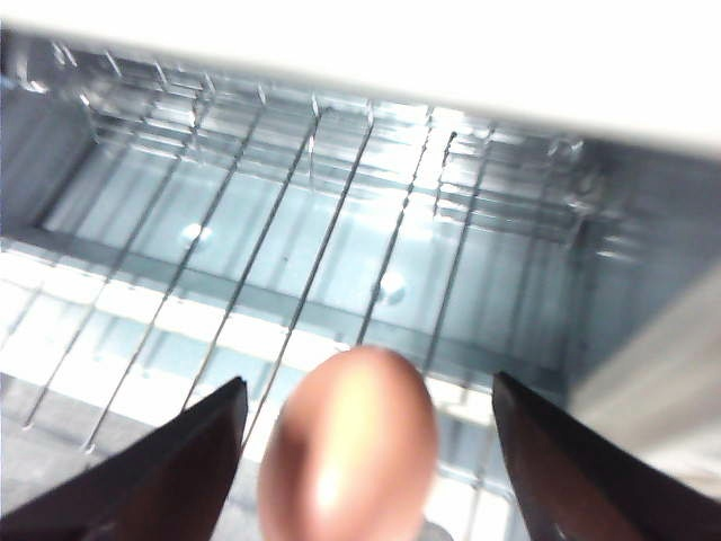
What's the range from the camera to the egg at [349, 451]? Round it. ~11 cm.
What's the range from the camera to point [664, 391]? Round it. ~11 cm.
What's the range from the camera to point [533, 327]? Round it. ~23 cm.
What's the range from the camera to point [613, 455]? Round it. ~8 cm.
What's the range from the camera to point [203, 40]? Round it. ~8 cm.
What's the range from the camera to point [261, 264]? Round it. ~26 cm.
